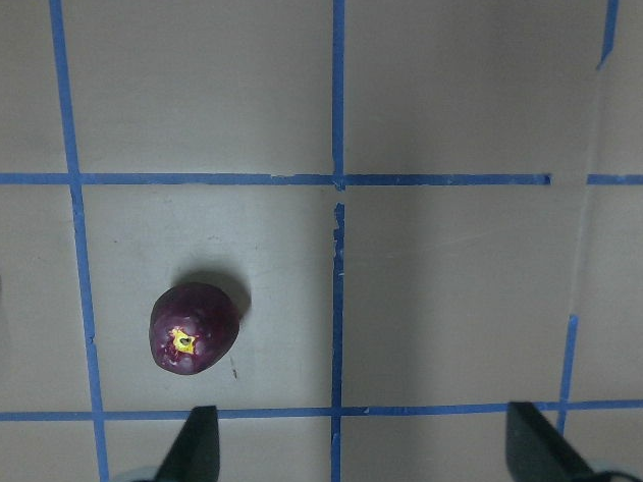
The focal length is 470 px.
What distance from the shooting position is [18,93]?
1.334 ft

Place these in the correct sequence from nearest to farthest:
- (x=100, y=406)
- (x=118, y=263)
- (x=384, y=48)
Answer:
(x=384, y=48) → (x=118, y=263) → (x=100, y=406)

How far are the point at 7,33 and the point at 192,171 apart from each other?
0.614 ft

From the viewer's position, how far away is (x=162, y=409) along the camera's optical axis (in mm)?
477

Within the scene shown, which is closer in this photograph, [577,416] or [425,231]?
[425,231]

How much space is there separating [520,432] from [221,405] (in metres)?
0.397

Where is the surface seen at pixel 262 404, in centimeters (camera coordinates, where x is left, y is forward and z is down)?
(6.0, 48.1, 16.6)

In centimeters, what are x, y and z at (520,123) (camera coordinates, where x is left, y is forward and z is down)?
(-18.1, 43.1, -10.7)

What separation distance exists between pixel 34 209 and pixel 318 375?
0.309 metres

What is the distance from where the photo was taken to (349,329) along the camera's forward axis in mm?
468

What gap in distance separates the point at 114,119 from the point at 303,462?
1.262 ft

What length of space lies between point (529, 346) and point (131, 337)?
1.302 feet

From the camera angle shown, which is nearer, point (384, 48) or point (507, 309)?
point (384, 48)

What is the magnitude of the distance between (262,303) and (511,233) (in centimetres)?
24.8

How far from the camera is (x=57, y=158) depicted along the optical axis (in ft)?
1.377

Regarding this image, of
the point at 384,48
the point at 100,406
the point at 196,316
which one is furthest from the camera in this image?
the point at 100,406

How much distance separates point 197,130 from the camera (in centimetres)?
42.0

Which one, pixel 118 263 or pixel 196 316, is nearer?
pixel 196 316

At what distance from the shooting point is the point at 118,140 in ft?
1.374

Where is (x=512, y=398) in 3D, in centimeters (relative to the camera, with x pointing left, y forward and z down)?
(-19.9, 49.2, 16.5)

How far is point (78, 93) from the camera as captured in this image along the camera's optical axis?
0.409 metres

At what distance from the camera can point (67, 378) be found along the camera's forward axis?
0.465m

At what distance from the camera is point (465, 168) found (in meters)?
0.438
